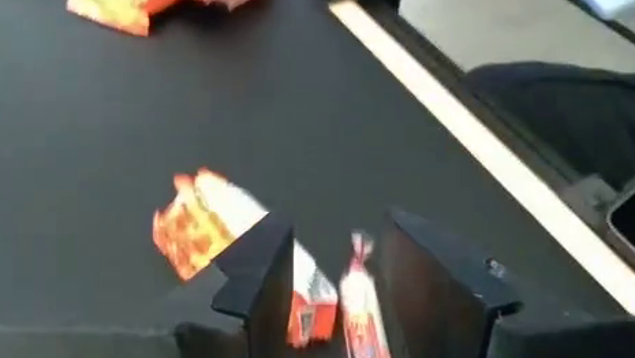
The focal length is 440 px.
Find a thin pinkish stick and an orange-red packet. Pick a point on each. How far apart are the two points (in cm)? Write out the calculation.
Thin pinkish stick: at (365, 314), depth ≈ 14.0 cm
Orange-red packet: at (198, 223), depth ≈ 15.4 cm
Difference in the image plane ≈ 6.2 cm
Depth difference = 15.4 − 14.0 = 1.4 cm
Total distance = √(difference in the image plane² + depth difference²) = √(6.2² + 1.4²) = 6.4 cm
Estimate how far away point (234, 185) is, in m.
0.182
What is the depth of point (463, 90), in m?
0.225
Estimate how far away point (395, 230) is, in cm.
9.8
